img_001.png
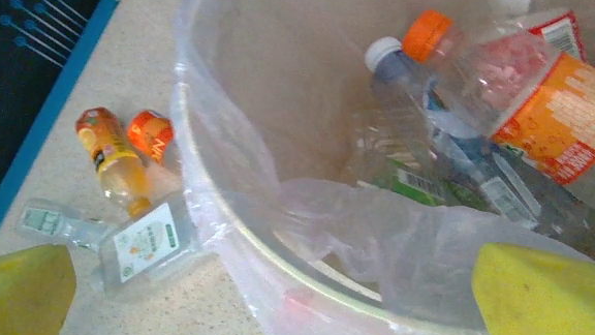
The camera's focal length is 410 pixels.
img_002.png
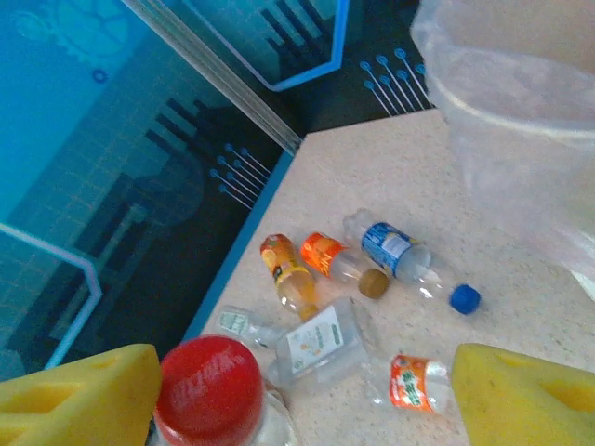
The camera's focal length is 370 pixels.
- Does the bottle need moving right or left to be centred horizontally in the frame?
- Left
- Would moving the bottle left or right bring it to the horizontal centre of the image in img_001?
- Right
